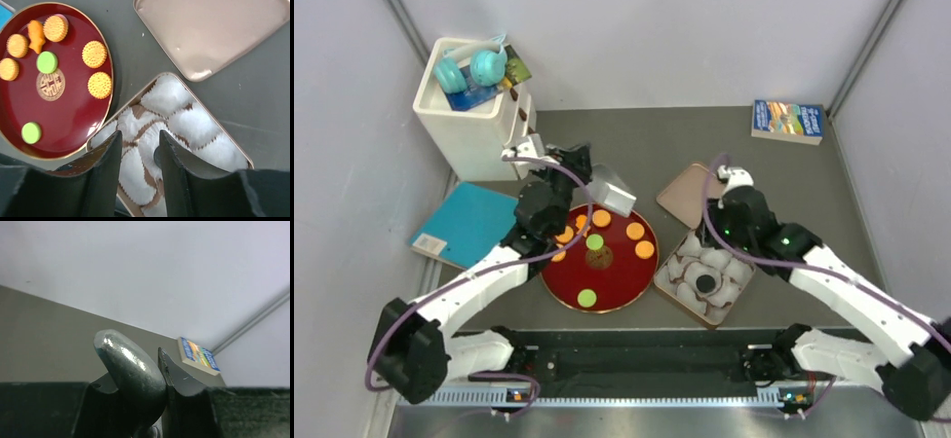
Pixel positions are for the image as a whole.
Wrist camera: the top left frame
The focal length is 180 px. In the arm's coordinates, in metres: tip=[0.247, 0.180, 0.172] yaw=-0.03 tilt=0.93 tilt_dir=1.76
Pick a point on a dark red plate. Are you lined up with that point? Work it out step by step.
Dark red plate: at (72, 131)
Where the gripper would land if it went straight down: (164, 125)
Error right in the image ≈ -0.185 m
Error up in the image ≈ -0.019 m
Image right, in the arm's axes = (cos(yaw), sin(yaw)) = (cos(-0.03), sin(-0.03)) = (1.000, -0.030)
Image up, in the arm's axes = (-sin(yaw), cos(yaw)) = (0.030, 1.000)
Move = error right × image right + error up × image up = -0.185 × (1.000, -0.030) + (-0.019) × (0.030, 1.000) = (-0.186, -0.013) m
Goal = tip + move = (0.247, 0.180) + (-0.186, -0.013) = (0.061, 0.167) m
Distance to move = √((-0.186)² + (-0.013)²) = 0.186 m
Lined up (within 0.02 m)? 0.186 ≥ 0.02, so no
